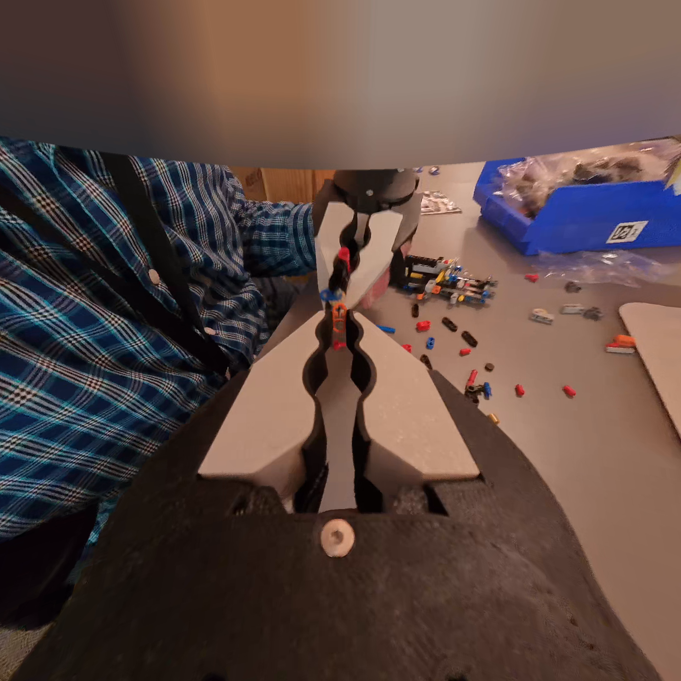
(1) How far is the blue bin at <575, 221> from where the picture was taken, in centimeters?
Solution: 40.0 centimeters
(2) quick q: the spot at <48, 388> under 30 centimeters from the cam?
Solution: Yes
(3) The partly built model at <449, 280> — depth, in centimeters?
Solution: 37.3 centimeters
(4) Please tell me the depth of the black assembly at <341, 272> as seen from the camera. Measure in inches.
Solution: 7.4 inches
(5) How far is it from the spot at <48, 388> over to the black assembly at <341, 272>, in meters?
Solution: 0.169 meters
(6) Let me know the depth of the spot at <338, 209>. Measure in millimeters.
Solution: 240 millimeters
